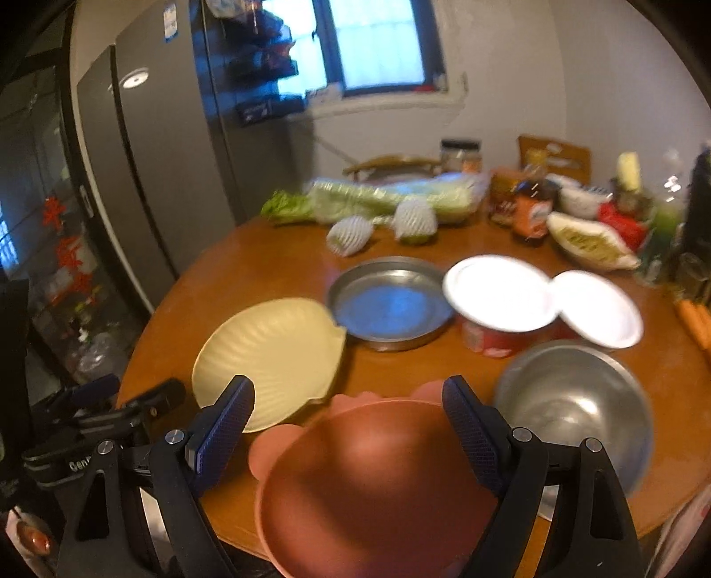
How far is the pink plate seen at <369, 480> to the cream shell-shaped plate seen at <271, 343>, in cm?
16.7 centimeters or so.
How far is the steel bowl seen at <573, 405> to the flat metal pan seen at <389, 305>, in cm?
21.7 centimeters or so.
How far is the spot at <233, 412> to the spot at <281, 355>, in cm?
17.0 centimeters or so.
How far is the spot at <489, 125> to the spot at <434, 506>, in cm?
152.4 centimeters or so.
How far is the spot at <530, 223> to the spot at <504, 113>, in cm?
117.0 centimeters or so.
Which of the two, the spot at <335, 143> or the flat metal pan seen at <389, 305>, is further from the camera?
the spot at <335, 143>
